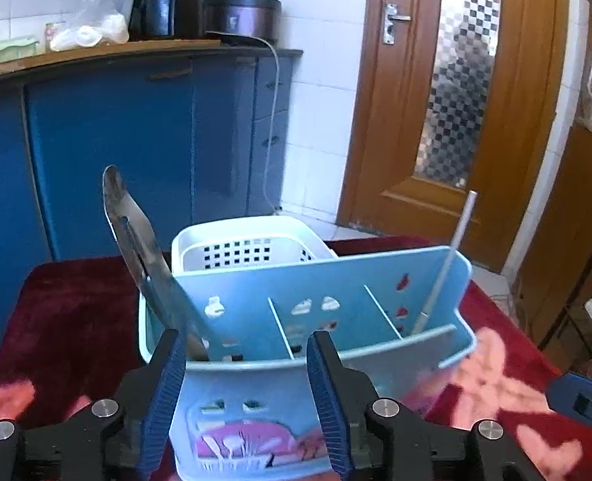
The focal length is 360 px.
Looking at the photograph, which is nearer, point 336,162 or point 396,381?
point 396,381

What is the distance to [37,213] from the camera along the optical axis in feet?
1.562

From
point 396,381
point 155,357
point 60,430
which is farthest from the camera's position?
point 396,381

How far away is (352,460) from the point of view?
0.063 meters

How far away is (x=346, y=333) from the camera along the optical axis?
231 millimetres

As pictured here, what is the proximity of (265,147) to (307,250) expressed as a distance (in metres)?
1.117

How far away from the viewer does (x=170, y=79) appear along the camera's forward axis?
709 millimetres

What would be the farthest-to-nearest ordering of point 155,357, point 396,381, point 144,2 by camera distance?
point 144,2 → point 396,381 → point 155,357

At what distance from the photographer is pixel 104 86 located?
0.535 meters

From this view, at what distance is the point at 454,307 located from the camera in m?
0.226

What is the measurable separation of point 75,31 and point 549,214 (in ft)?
5.728

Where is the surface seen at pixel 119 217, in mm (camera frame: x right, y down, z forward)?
(-77, -10, 144)

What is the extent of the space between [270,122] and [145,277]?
4.253 feet

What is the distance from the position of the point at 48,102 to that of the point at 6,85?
0.089m

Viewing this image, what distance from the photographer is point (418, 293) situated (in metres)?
0.238

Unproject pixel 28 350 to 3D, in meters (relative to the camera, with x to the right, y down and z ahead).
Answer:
(-0.246, 0.104, 0.256)

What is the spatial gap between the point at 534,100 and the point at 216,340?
5.165 ft

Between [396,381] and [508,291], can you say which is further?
[508,291]

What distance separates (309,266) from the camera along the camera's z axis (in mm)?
196

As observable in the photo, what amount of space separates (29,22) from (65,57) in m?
0.604

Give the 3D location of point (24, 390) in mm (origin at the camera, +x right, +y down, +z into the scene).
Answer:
(-224, 128, 218)

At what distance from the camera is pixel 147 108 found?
672 mm

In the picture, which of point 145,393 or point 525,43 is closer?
point 145,393
